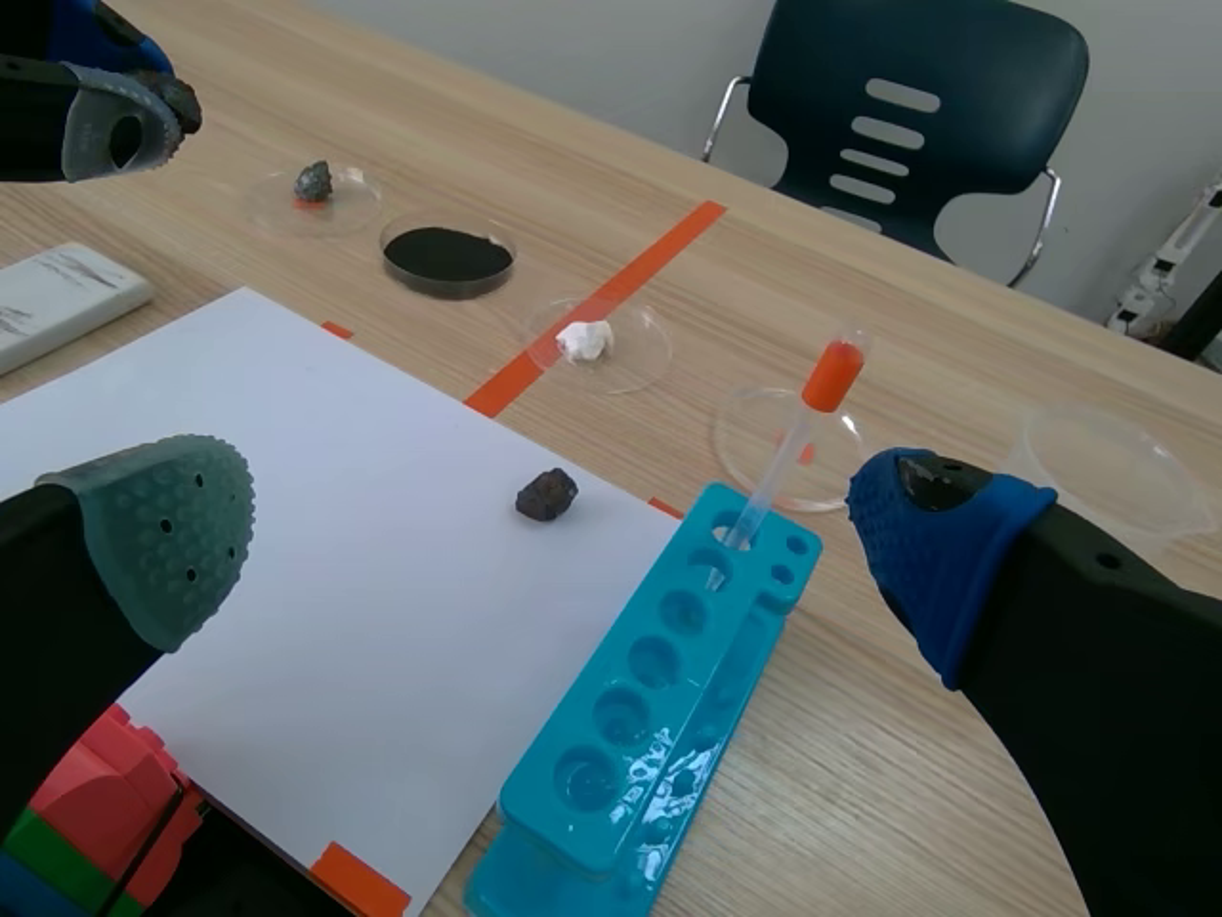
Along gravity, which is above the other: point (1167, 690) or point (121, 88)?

point (1167, 690)

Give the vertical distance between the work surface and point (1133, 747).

22.9 centimeters

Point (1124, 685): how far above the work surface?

23.2 centimeters

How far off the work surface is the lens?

28.9 centimeters

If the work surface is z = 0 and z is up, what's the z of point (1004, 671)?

21.6 centimeters

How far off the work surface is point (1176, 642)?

24.0 centimeters

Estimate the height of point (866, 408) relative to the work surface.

0.0 centimeters

